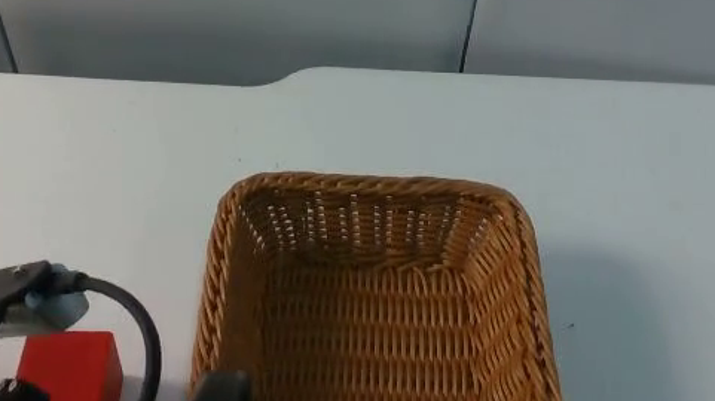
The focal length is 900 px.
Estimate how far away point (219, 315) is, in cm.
52.2
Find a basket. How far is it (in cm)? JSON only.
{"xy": [375, 302], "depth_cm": 60.1}
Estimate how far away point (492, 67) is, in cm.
79.9
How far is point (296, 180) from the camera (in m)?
0.594
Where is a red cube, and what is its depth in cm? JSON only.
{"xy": [72, 364], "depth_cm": 51.5}
